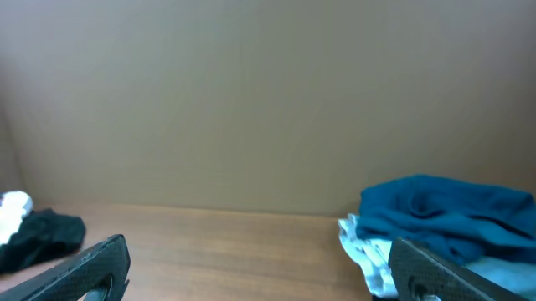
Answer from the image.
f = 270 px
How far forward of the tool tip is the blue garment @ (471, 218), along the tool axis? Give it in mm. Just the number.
239

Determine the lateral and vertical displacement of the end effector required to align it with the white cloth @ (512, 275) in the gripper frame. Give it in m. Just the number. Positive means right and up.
[0.303, -0.207]

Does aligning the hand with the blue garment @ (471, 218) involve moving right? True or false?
True

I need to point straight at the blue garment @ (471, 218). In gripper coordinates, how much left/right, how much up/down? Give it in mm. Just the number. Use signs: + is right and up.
[293, -178]

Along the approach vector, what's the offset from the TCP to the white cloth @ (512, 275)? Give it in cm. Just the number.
16.8

